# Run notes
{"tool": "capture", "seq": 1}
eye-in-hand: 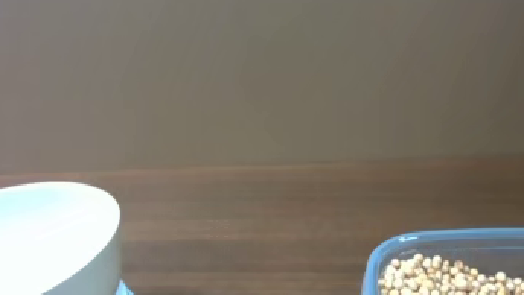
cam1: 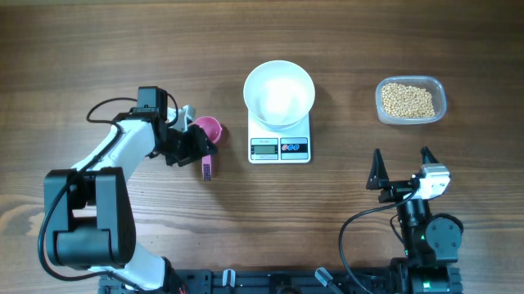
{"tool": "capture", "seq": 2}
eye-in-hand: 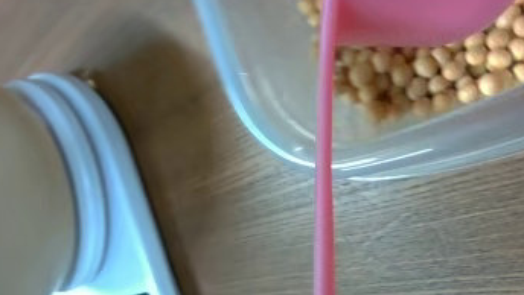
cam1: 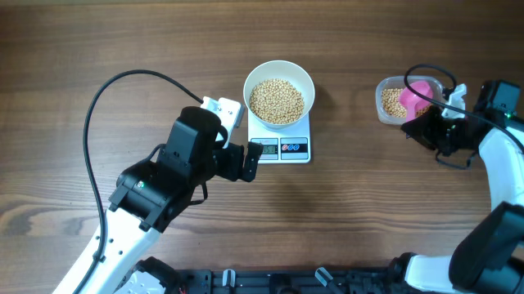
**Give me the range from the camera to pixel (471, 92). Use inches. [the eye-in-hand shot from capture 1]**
Around 22.1 inches.

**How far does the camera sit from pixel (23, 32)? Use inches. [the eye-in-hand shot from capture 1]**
Looks like 25.0 inches.

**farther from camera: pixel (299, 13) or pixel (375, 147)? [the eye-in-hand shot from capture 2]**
Pixel (299, 13) is more distant.

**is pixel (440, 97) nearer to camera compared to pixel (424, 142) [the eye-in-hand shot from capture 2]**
nope

